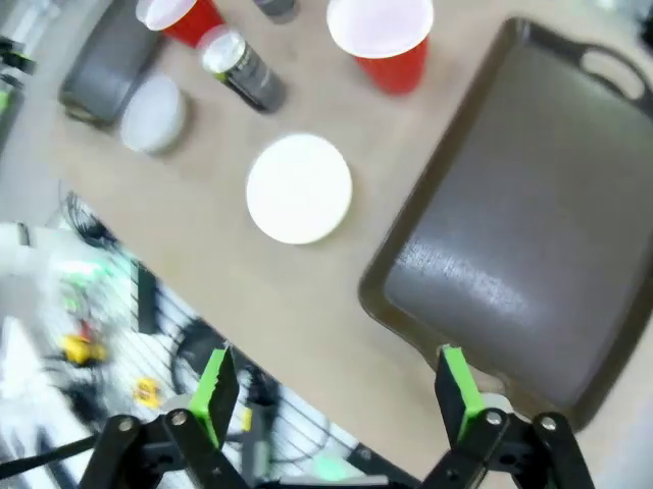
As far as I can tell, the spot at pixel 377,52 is 292mm from the camera.
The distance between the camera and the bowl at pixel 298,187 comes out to 376mm.
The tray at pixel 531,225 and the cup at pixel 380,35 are 237mm apart.
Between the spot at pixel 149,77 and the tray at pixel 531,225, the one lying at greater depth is the spot at pixel 149,77.
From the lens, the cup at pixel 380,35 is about 294mm away.
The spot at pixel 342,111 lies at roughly 417mm from the camera.
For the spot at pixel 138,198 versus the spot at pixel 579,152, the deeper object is the spot at pixel 138,198.
